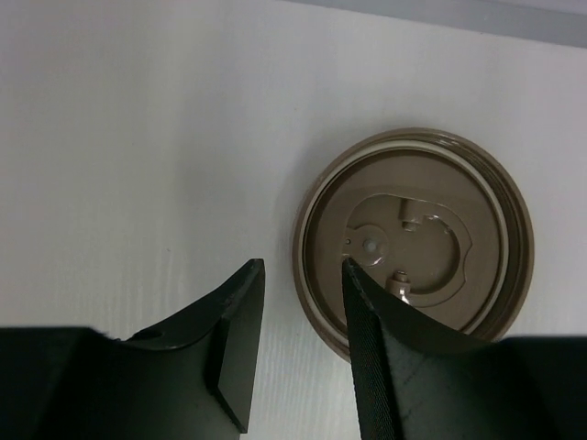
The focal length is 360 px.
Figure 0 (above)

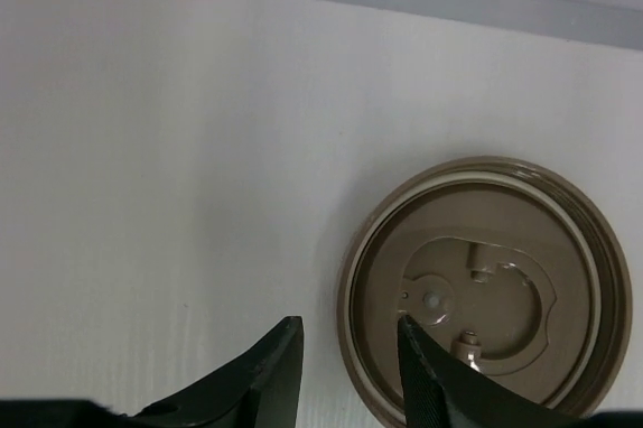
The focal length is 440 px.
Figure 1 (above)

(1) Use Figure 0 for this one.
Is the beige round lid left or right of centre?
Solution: Right.
